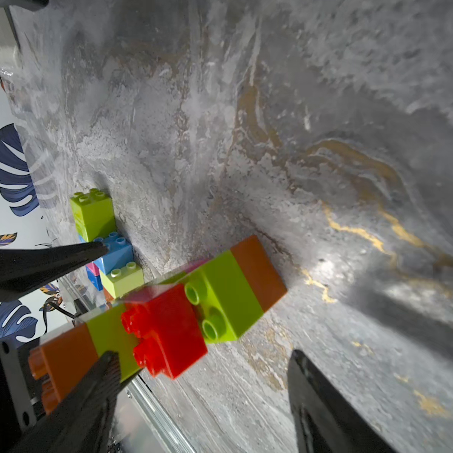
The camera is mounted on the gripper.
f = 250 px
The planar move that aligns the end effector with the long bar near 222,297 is 0.6 cm right and 1.5 cm up.
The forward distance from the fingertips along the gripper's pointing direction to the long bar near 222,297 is 1.8 cm.
